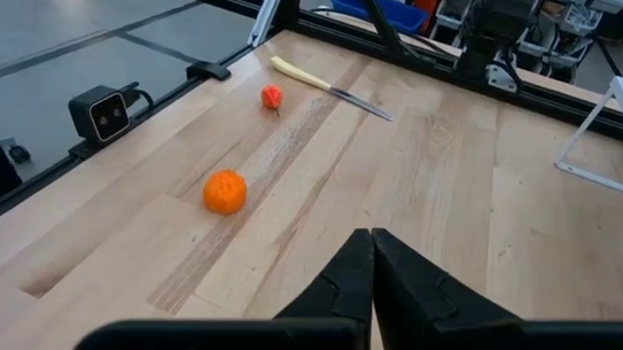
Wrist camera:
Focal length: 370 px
**Please determine whether the point at (601, 241) is closer to the camera than the point at (606, 26). Yes or no?**
Yes.

**What's farther from the viewpoint: the point at (538, 144) or the point at (351, 305)?**
The point at (538, 144).

**How far does the point at (134, 272) lie from the point of view of this shot? Roughly is fine.**
31 centimeters.

**which is nearer, the point at (62, 199) or the point at (122, 71)**
The point at (62, 199).

**Distance between the point at (606, 26) and the point at (538, 144) please
Roughly is fine.**
183 centimeters.

**What is the Euclidean distance between the point at (351, 305) and the point at (134, 272)? Roughly is fine.**
30 centimeters.

**Next, the distance between the point at (122, 71) and the point at (62, 199). Roughly is fine.**
197 centimeters.

